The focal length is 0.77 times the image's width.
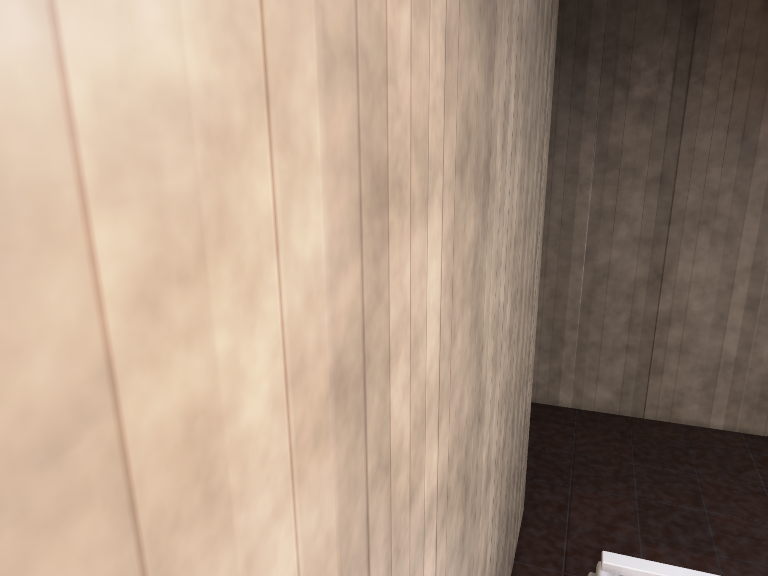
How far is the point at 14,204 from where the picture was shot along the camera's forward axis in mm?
196

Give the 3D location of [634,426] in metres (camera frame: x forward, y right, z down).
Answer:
(3.498, 1.462, 0.809)

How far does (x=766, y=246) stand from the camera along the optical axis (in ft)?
10.203

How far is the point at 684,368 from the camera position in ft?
11.229

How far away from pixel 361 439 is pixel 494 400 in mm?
931

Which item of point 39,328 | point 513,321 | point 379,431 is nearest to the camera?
point 39,328

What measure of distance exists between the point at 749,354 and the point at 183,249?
12.098 ft

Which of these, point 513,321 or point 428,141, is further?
point 513,321

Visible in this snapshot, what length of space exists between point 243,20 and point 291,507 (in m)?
0.308

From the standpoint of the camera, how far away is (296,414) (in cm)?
40.9

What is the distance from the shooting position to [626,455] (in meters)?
3.216

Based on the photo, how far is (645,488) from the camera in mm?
2943

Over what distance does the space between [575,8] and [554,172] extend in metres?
0.837

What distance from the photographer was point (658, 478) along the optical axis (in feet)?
9.906

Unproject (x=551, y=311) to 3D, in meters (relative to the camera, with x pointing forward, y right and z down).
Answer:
(3.582, 1.001, 0.140)

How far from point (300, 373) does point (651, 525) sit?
2.792 metres

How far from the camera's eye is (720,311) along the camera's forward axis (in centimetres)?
327.3

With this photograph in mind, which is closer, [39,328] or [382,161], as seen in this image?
[39,328]

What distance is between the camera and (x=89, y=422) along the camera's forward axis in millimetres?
234

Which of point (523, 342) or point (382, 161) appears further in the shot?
point (523, 342)

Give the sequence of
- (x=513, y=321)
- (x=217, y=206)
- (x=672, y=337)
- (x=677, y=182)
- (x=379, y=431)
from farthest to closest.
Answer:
(x=672, y=337) → (x=677, y=182) → (x=513, y=321) → (x=379, y=431) → (x=217, y=206)

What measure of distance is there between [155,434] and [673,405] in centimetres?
374.9

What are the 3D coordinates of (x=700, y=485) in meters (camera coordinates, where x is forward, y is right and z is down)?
(2.961, 1.564, 0.976)
